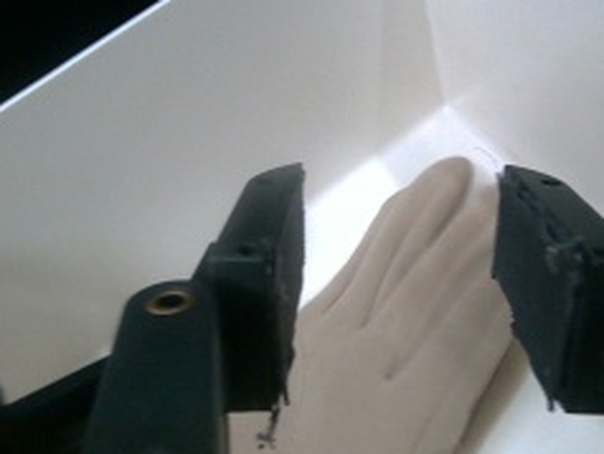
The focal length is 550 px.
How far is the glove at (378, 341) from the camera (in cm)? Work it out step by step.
True span ≈ 8.0 cm
Opposite edges: (312, 299), (476, 405)
Span in pixels = √((476 − 312)² + (405 − 299)²) = 195 px
Distance from the camera = focal length × true span / span in pixels = 550 × 8.0 / 195 = 22.6 cm
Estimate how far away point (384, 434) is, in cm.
20.2
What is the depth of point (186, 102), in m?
0.213
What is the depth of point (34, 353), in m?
0.244
